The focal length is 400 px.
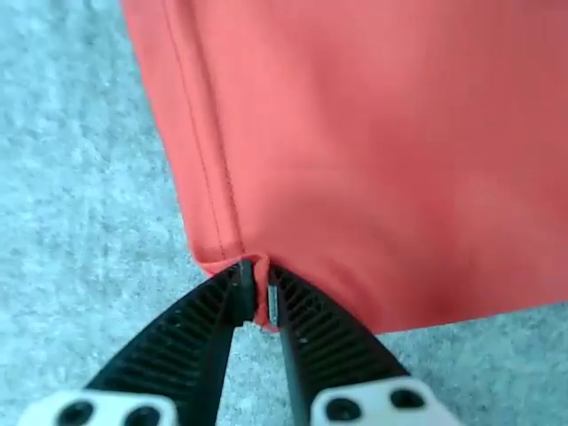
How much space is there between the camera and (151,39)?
0.399ft

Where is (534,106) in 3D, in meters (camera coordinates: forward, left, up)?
(0.120, -0.078, 0.030)

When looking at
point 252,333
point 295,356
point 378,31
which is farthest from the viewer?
point 252,333

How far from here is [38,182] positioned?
13.9 cm

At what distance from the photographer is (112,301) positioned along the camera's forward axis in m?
0.151

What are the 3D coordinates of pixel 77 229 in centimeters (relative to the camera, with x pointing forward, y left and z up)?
(14.4, 7.0, -0.7)

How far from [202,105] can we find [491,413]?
0.528 feet

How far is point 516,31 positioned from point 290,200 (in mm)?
82

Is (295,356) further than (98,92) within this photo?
No

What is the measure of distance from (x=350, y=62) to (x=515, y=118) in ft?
0.171

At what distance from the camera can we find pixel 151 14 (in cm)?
12.0

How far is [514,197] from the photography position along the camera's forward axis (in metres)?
0.125

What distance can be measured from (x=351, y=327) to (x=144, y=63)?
98mm

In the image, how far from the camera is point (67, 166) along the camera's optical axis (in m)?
0.137

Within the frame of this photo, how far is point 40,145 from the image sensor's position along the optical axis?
13.6cm

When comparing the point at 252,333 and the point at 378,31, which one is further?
the point at 252,333

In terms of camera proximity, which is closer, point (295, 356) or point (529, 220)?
point (295, 356)

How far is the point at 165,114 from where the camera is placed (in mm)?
128

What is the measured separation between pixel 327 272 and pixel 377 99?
57 millimetres

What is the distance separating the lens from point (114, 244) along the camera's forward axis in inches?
5.70

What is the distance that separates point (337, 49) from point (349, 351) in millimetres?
85

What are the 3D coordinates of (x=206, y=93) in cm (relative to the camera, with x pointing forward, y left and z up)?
(12.4, 2.1, 3.5)

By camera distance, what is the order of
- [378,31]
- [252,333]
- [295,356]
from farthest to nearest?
[252,333] > [378,31] > [295,356]
